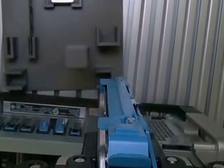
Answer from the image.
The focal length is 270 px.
Is the blue bracket at (121, 148) less than 5 cm out from the lens?
A: Yes B: No
Answer: B
Is point (0, 9) less than 31 cm out from the lens?
A: No B: Yes
Answer: A
Is point (169, 60) less than 20 cm out from the lens?
A: No B: Yes
Answer: A
Is point (134, 75) less than 30 cm out from the lens?
A: No B: Yes
Answer: A
